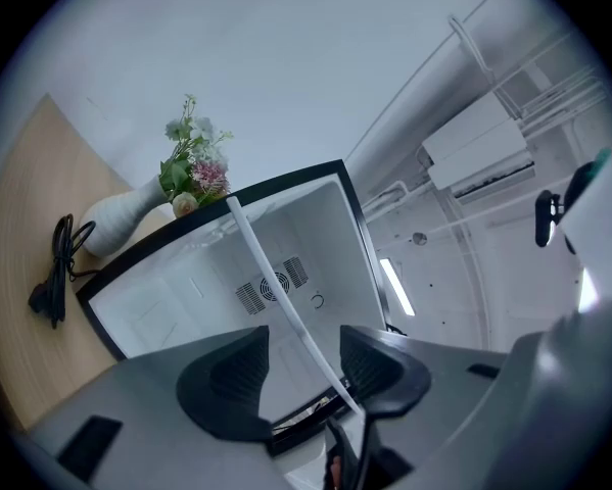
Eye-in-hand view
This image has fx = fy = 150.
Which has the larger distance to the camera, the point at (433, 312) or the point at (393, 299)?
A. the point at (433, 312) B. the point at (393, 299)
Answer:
B
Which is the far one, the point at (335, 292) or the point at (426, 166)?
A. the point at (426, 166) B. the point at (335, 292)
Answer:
A
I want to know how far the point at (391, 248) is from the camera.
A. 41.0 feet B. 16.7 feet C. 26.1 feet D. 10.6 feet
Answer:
D
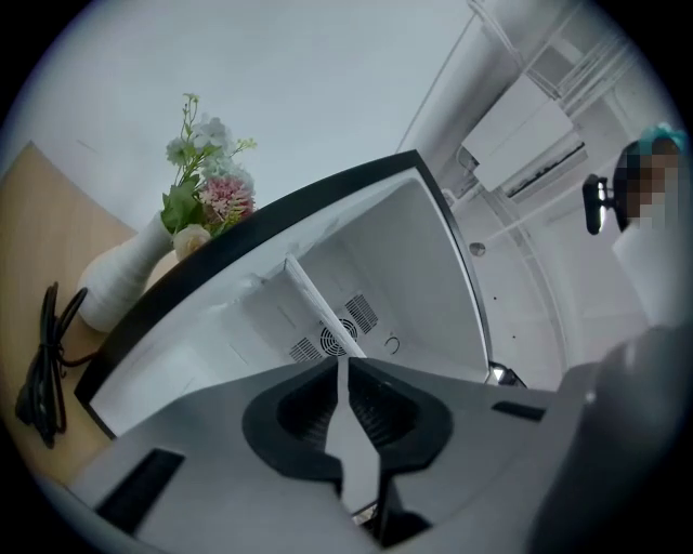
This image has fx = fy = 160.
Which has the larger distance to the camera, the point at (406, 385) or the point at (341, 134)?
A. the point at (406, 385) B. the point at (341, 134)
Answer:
B
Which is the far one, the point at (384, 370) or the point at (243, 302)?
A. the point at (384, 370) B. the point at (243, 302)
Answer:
B
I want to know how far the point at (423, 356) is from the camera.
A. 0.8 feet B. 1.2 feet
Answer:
B
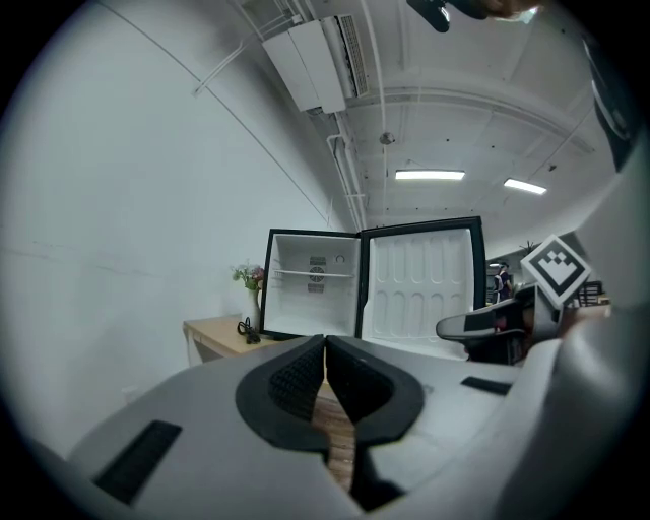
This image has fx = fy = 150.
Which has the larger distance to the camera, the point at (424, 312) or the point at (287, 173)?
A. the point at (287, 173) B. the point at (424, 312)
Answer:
A
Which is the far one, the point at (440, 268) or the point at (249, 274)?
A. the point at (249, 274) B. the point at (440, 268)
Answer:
A
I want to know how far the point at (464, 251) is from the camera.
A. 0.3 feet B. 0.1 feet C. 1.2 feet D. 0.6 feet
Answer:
C
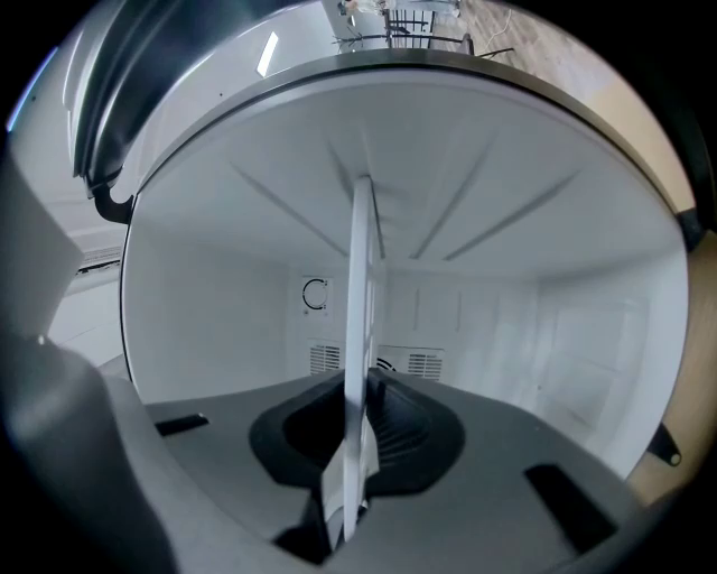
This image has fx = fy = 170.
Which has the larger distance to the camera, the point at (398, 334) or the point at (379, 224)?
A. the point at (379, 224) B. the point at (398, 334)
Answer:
B
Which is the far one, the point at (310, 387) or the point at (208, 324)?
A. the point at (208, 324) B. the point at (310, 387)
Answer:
A
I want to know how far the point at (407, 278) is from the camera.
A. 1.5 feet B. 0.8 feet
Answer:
B
